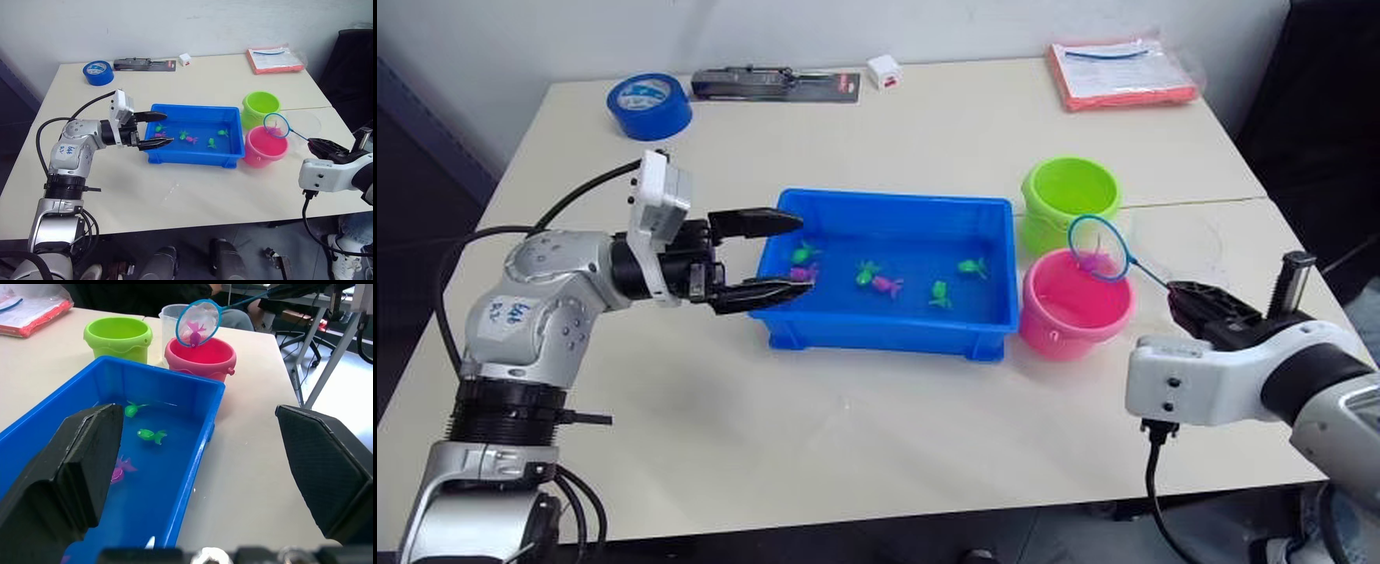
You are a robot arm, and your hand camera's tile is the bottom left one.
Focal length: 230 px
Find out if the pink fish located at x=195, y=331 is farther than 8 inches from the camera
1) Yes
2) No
1) Yes
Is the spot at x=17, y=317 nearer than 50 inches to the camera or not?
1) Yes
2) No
1) Yes
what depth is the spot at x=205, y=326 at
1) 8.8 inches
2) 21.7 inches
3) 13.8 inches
3) 13.8 inches
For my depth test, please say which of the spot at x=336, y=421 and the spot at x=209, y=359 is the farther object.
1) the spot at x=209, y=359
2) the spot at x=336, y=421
1) the spot at x=209, y=359
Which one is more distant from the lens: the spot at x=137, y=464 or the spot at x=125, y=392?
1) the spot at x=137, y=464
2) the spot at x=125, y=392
2) the spot at x=125, y=392
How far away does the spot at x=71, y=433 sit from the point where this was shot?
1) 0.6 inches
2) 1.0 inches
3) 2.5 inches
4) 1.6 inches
3) 2.5 inches
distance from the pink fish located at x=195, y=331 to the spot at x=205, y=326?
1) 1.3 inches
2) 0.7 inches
2) 0.7 inches
